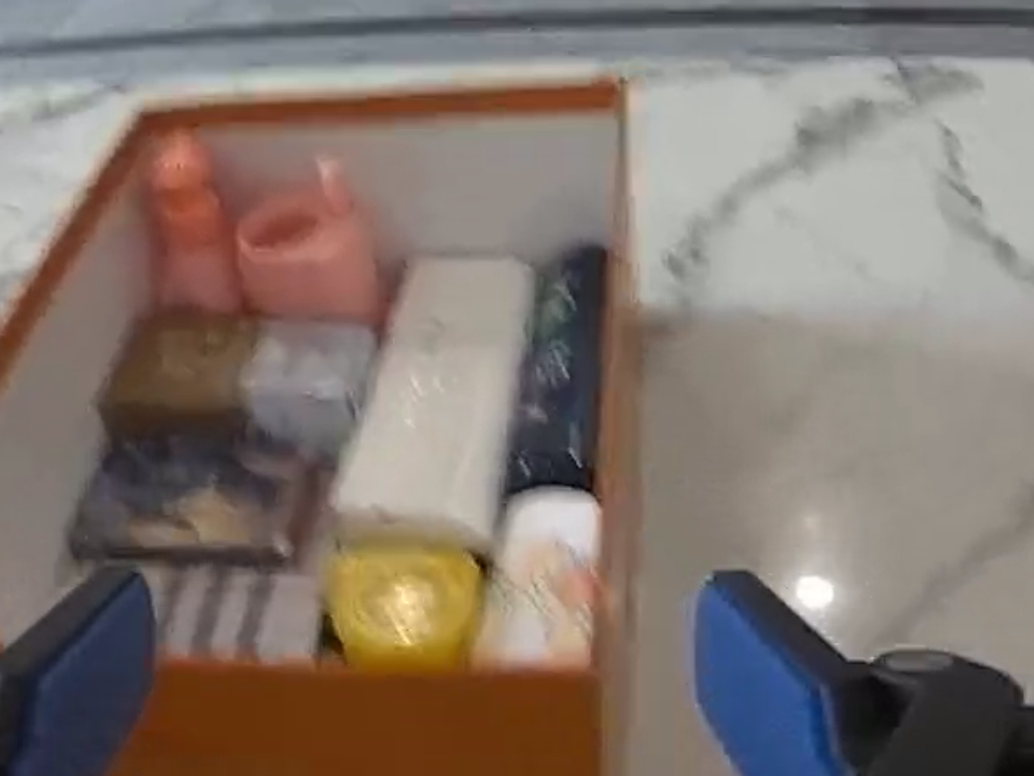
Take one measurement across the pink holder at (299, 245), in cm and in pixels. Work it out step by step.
Physical span ≈ 5.3 cm
Opposite edges: (239, 266), (368, 237)
Span in pixels = √((368 - 239)² + (266 - 237)²) = 132 px
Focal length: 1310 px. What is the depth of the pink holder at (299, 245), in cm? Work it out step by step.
Depth = focal length × physical span / span in pixels = 1310 × 5.3 / 132 = 52.6 cm
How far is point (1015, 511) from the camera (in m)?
0.444
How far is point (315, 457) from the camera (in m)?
0.490
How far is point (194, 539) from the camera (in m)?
0.456
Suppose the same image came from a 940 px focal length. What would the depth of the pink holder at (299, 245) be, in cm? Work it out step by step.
Depth = focal length × physical span / span in pixels = 940 × 5.3 / 132 = 37.7 cm
